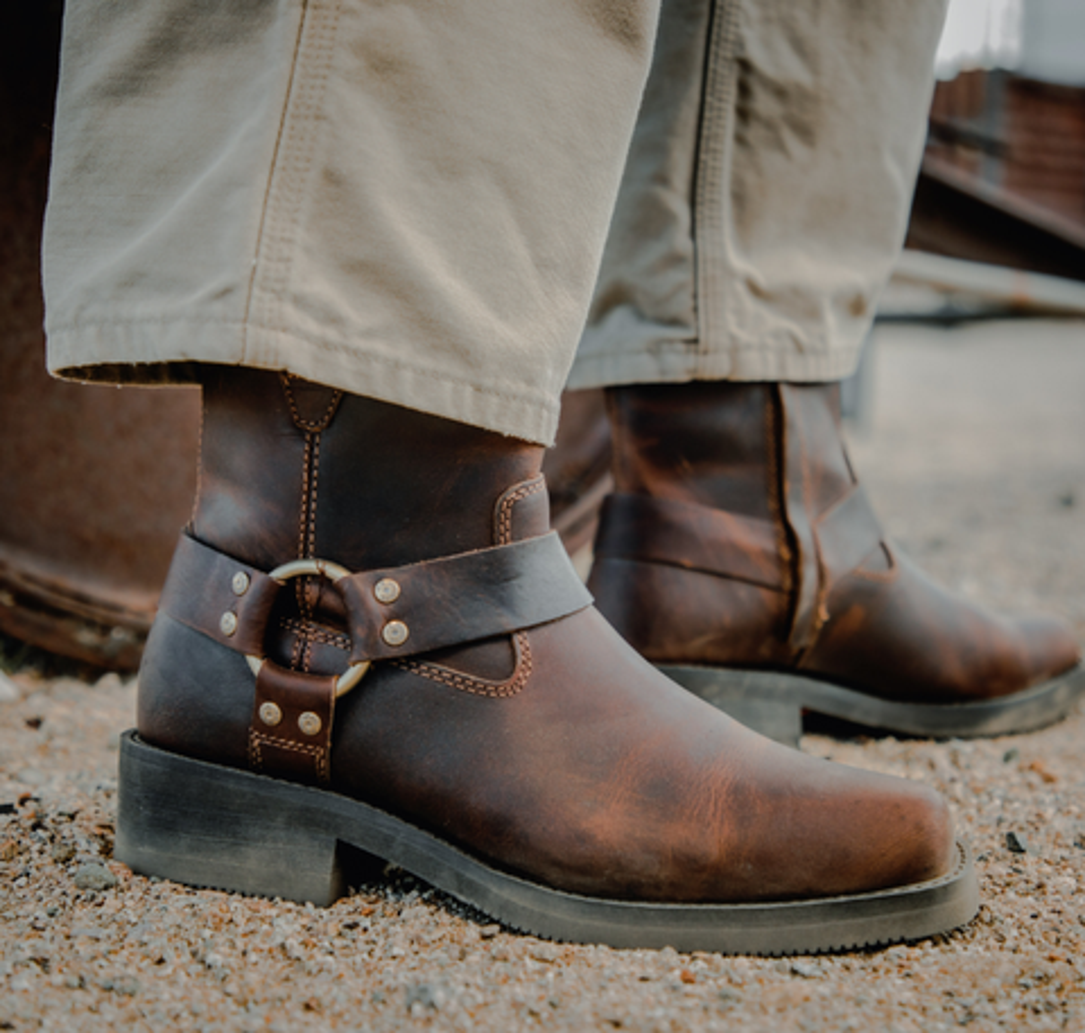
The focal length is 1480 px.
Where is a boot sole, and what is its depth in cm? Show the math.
Pixel: (340, 828)
Opposite edges: (123, 814), (964, 923)
Apparent size = √((964 − 123)² + (923 − 814)²) = 848 px
True size ≈ 29.5 cm
Distance from the camera = focal length × true size ÷ apparent size = 1480 × 29.5 ÷ 848 = 51.5 cm
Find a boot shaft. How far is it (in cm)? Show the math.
Pixel: (346, 475)
Opposite edges: (202, 457), (541, 498)
Apparent size = √((541 − 202)² + (498 − 457)²) = 341 px
True size ≈ 11.6 cm
Distance from the camera = focal length × true size ÷ apparent size = 1480 × 11.6 ÷ 341 = 50.3 cm
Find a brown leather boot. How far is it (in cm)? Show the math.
Pixel: (471, 708)
Opposite edges: (179, 566), (952, 925)
Apparent size = √((952 − 179)² + (925 − 566)²) = 852 px
True size ≈ 29.2 cm
Distance from the camera = focal length × true size ÷ apparent size = 1480 × 29.2 ÷ 852 = 50.7 cm
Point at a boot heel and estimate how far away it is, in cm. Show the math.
Pixel: (227, 830)
Opposite edges: (118, 792), (371, 873)
Apparent size = √((371 − 118)² + (873 − 792)²) = 266 px
True size ≈ 9.4 cm
Distance from the camera = focal length × true size ÷ apparent size = 1480 × 9.4 ÷ 266 = 52.3 cm
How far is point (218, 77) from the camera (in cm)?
46.3
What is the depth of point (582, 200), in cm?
49.0
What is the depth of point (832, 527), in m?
0.684
